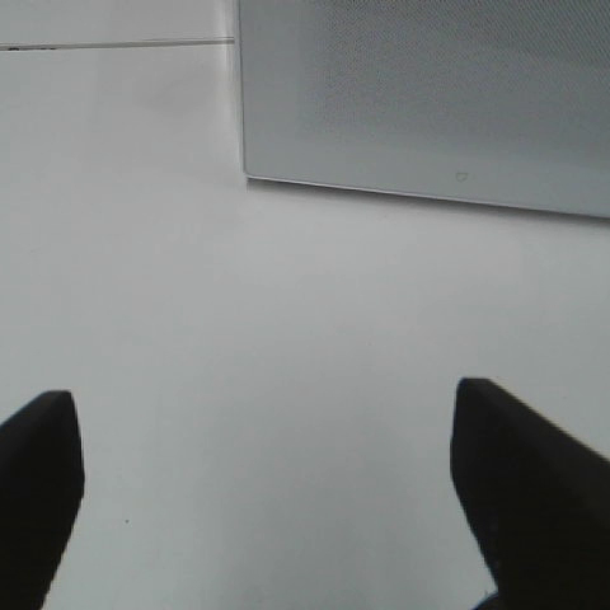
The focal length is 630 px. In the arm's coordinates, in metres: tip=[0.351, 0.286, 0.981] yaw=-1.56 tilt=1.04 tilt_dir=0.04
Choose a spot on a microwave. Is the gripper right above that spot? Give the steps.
Microwave: at (538, 104)
Going straight down, the gripper lands: below the picture
Offset right in the picture: about 0.176 m
Offset up in the picture: about 0.304 m
Picture right, in the arm's axes = (cos(yaw), sin(yaw)) = (cos(-1.56), sin(-1.56)) = (0.011, -1.000)
Picture up, in the arm's axes = (-sin(yaw), cos(yaw)) = (1.000, 0.011)
Move = offset right * picture right + offset up * picture up = 0.176 * (0.011, -1.000) + 0.304 * (1.000, 0.011) = (0.306, -0.173) m
New position = tip + move = (0.351, 0.286) + (0.306, -0.173) = (0.657, 0.113) m
Distance to move = sqrt(0.306^2 + (-0.173)^2) = 0.352 m
Lined up (within 0.02 m)? 0.352 >= 0.02, so no
